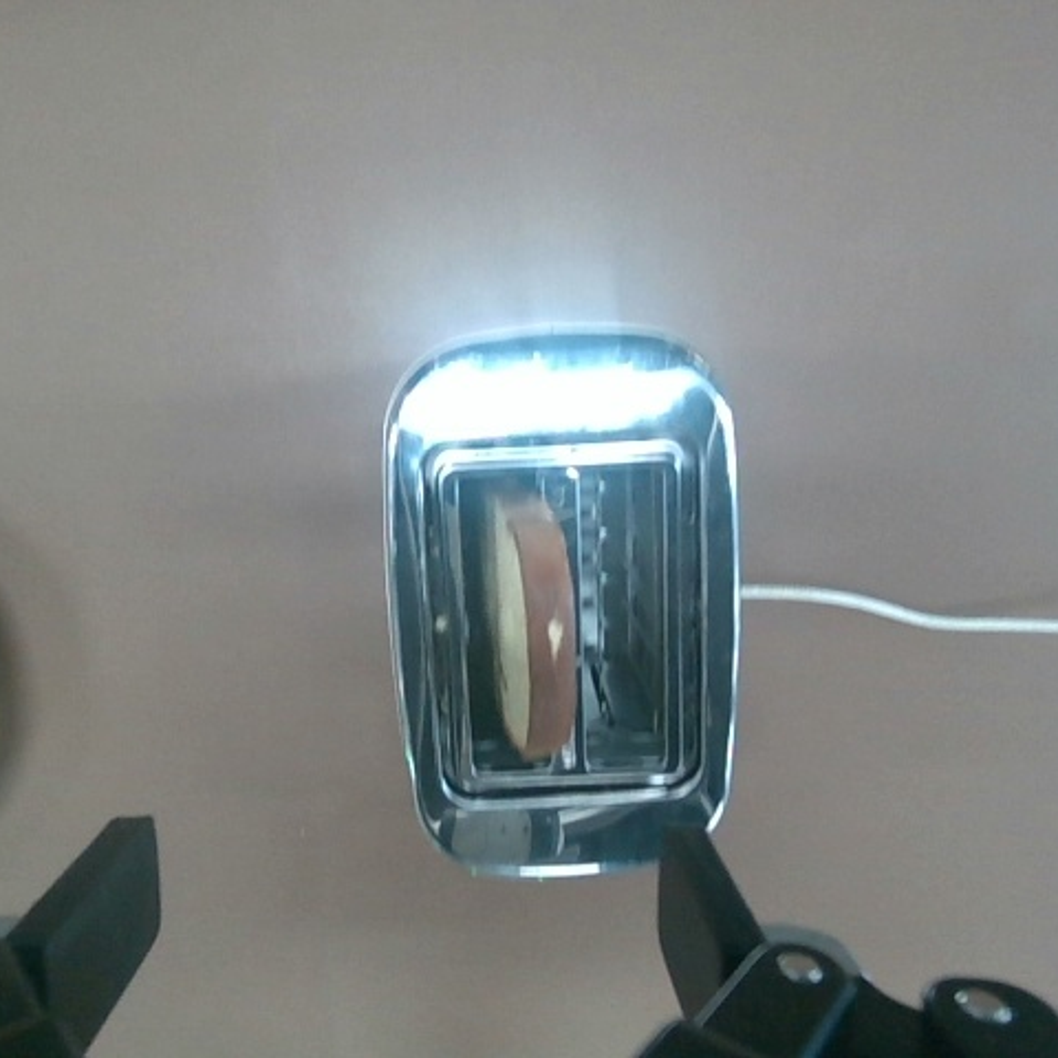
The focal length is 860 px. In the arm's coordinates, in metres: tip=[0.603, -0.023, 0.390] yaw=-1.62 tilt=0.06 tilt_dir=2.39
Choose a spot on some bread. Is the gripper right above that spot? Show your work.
Bread: at (530, 596)
Where the gripper would land: (463, 589)
Gap right in the picture ~ 0.028 m
Gap up in the picture ~ 0.009 m
Picture right, in the arm's axes = (cos(yaw), sin(yaw)) = (cos(-1.62), sin(-1.62)) = (-0.049, -0.999)
Picture up, in the arm's axes = (-sin(yaw), cos(yaw)) = (0.999, -0.049)
Move = gap right * picture right + gap up * picture up = 0.028 * (-0.049, -0.999) + 0.009 * (0.999, -0.049) = (0.008, -0.028) m
New position = tip + move = (0.603, -0.023) + (0.008, -0.028) = (0.611, -0.051) m
Distance to move = sqrt(0.008**2 + (-0.028)**2) = 0.029 m
Lined up (within 0.02 m)? 0.029 >= 0.02, so no
